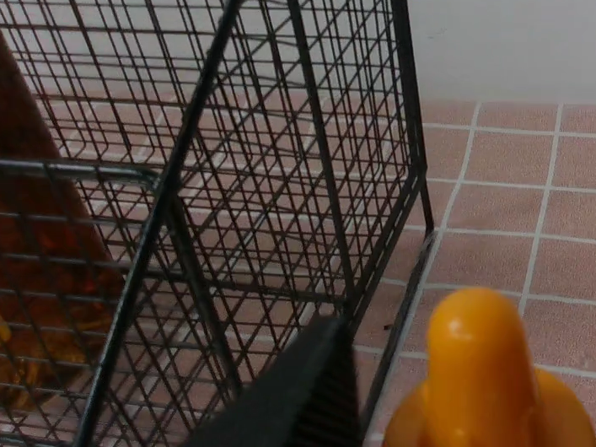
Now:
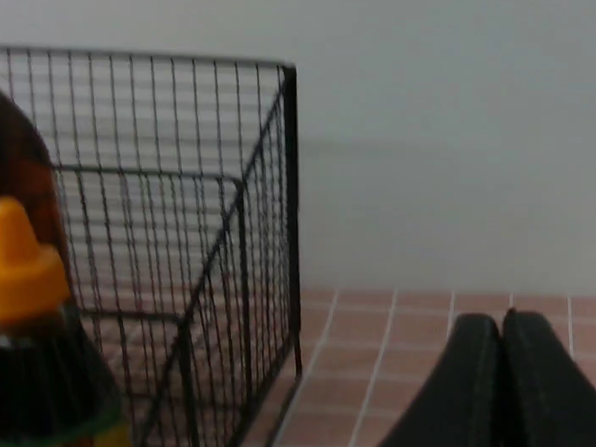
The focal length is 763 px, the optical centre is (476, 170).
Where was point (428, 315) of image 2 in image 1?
out of view
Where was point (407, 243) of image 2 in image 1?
[579, 37]
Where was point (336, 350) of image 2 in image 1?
[481, 195]
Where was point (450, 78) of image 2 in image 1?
out of view
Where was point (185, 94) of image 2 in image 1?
out of view
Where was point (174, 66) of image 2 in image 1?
out of view
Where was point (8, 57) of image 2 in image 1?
out of view
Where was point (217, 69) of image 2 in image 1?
out of view
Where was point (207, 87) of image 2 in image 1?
out of view
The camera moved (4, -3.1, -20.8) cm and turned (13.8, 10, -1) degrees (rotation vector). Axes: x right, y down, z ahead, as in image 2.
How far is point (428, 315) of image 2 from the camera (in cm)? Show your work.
Same point in image 1: out of view, so can't triangulate
Estimated depth: about 64.2 cm
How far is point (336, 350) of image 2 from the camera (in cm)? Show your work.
Same point in image 1: (481, 195)
Lens distortion: small
Without the rotation = (481, 195) rotated by (-13.8, -10, 1) degrees = (341, 385)
Disparity in y = 385 - 350 = 35 px
Pixels from centre = 385 - 170 = 215 px
Depth = (focal length * move down - pixels from centre * move ahead) / disparity = (763 * (-3.1) - 215 * (-20.8)) / 35 = (-2365.3 - (-4472)) / 35 = 2106.7 / 35 = 60.2 cm
